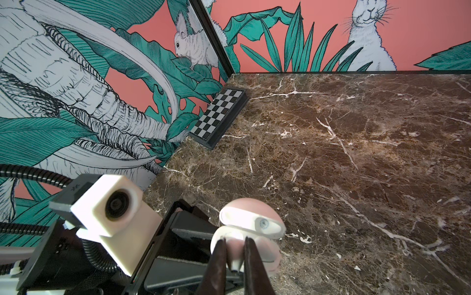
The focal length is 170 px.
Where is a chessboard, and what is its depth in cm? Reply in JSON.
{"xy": [208, 130], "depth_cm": 59.3}
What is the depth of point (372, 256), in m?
0.277
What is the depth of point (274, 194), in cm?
40.6
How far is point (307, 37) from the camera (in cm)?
51.8
